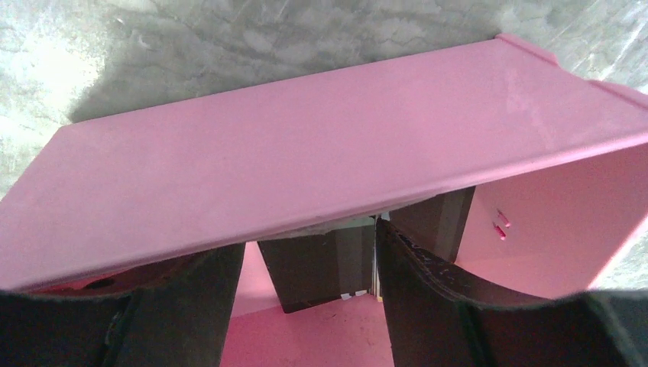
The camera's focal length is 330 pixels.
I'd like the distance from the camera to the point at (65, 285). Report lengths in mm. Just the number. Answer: 70
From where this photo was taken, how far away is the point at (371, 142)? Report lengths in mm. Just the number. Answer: 86
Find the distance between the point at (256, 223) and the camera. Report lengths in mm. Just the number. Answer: 71
